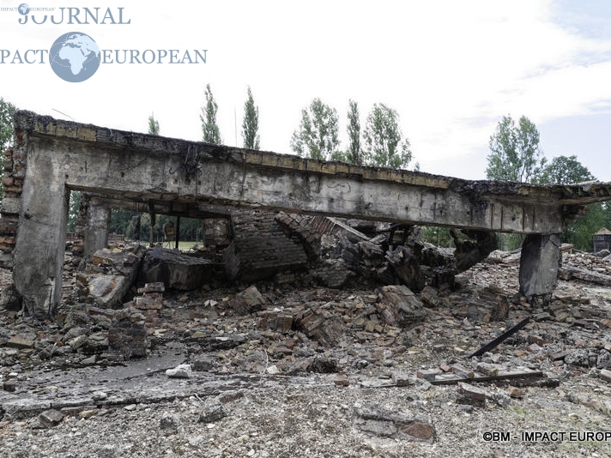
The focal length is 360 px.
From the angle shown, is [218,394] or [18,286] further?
[18,286]

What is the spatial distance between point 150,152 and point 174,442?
12.4 feet

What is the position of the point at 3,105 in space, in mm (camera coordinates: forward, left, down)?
(22256, 18323, -7465)

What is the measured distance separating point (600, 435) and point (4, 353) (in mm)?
5382

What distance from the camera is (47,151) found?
180 inches

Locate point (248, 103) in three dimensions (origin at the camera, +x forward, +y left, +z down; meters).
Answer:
(26.11, 4.09, -9.04)

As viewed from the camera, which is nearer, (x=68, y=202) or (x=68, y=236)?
(x=68, y=202)

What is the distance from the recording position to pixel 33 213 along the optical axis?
4.52 metres

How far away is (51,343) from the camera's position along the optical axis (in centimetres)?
412

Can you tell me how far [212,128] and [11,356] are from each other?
25026mm

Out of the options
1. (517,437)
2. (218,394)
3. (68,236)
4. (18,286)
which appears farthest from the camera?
(68,236)

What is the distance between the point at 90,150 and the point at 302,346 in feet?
12.2

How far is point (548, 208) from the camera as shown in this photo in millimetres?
7229

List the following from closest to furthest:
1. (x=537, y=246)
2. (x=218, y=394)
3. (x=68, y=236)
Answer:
(x=218, y=394), (x=537, y=246), (x=68, y=236)

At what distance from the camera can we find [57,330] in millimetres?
4396

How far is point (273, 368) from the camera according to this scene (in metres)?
3.85

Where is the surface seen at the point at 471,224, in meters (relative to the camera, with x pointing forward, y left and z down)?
(6.60, -3.06, -0.09)

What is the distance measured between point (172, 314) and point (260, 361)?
2.56 m

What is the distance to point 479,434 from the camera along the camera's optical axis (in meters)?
2.57

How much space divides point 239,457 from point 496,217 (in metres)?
6.28

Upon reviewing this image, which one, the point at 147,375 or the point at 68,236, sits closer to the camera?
the point at 147,375

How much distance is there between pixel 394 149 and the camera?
26.1 metres

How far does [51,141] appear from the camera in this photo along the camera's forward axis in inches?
181
